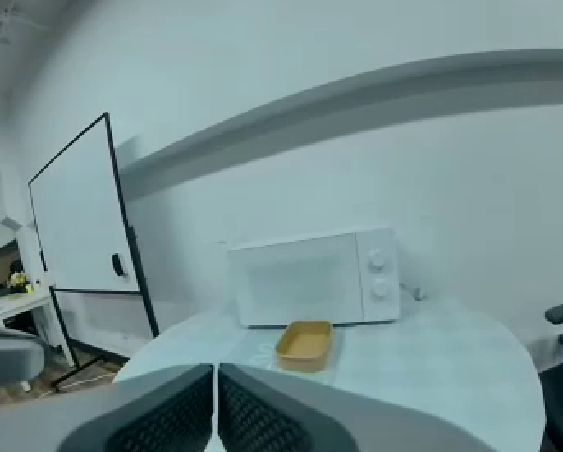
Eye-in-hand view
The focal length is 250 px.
**Question:** how far point (311, 283) from point (168, 102)
Give it in centimetres. Answer in JSON.
**Answer:** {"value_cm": 99.2}

**Question:** What is the distance between the camera and point (69, 329) (centimetres)? Answer in JSON.
**Answer:** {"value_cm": 189.5}

**Question:** Assess if point (137, 147) is at a larger distance from the camera than point (261, 97). Answer in JSON.
**Answer:** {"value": true}

**Question:** In terms of distance from the camera, does point (311, 283) exceed point (168, 102)? Answer in JSON.
**Answer:** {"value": false}

**Question:** Determine whether point (278, 272) is positioned at a distance of less than 40 centimeters from the camera. Answer in JSON.
**Answer:** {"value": false}

